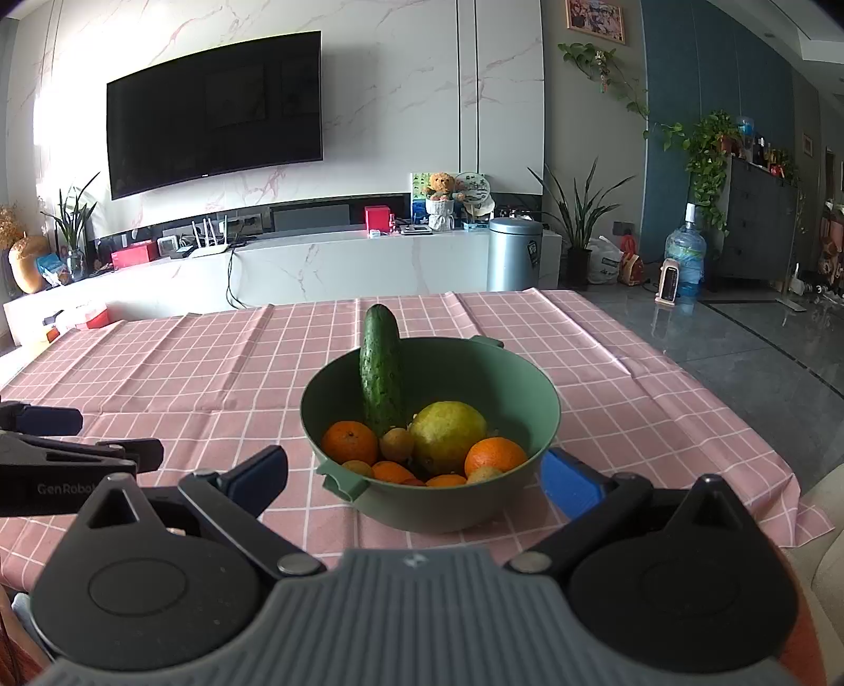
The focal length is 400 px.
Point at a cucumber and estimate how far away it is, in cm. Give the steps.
Position in the image: (380, 369)
Edge pixels: (359, 373), (401, 370)
Apparent size = √((401 − 359)² + (373 − 370)²) = 42 px
True size ≈ 3.5 cm
Depth = focal length × true size / apparent size = 400 × 3.5 / 42 = 33.3 cm
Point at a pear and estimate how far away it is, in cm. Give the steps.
Position in the image: (449, 435)
Edge pixels: (424, 470), (465, 402)
Apparent size = √((465 − 424)² + (470 − 402)²) = 79 px
True size ≈ 6.1 cm
Depth = focal length × true size / apparent size = 400 × 6.1 / 79 = 30.9 cm
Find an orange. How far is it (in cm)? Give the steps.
Position in the image: (348, 442)
Edge pixels: (321, 442), (377, 442)
Apparent size = 377 − 321 = 56 px
True size ≈ 4.2 cm
Depth = focal length × true size / apparent size = 400 × 4.2 / 56 = 30.0 cm
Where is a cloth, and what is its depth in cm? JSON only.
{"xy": [659, 422], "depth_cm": 36.8}
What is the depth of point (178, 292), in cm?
169.4
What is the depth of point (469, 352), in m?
0.367
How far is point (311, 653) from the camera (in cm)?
3.9
